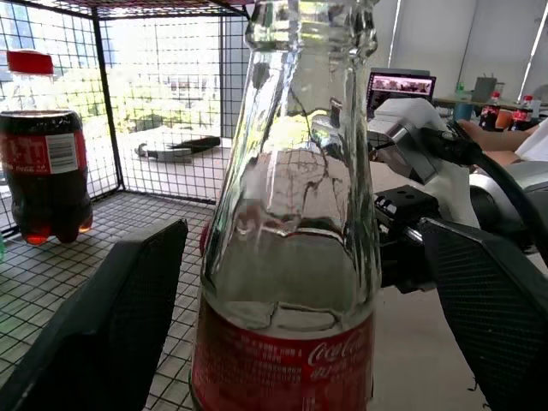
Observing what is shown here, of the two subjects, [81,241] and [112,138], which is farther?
[112,138]

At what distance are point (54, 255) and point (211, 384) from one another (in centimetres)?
26.2

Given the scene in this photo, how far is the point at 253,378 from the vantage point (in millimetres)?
77

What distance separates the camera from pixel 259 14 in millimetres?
84

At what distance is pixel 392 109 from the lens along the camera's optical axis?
0.184 m

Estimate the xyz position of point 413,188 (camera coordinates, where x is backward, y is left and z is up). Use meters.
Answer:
(-0.197, -0.082, 0.010)

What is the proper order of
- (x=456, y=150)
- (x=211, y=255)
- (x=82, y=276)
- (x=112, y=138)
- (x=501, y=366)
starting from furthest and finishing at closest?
(x=112, y=138) > (x=82, y=276) > (x=456, y=150) > (x=211, y=255) > (x=501, y=366)

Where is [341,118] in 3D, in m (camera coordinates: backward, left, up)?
(-0.087, -0.017, 0.022)

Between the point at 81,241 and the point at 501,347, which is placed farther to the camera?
the point at 81,241

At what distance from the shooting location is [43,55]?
263mm

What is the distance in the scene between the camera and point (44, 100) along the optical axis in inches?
10.58

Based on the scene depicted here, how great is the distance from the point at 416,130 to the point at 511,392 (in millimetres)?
139

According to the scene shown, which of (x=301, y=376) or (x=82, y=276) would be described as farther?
(x=82, y=276)

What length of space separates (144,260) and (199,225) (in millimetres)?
282

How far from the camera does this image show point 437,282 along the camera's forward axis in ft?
0.292

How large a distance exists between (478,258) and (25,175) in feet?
1.027

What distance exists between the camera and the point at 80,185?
0.292 meters

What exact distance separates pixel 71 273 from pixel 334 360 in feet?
0.824

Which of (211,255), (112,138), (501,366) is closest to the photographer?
(501,366)

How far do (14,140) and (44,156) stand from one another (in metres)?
0.023

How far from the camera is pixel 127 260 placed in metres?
0.068

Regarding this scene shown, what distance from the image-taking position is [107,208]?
383mm

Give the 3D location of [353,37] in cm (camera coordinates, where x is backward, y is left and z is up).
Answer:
(-8.1, -1.9, 4.1)
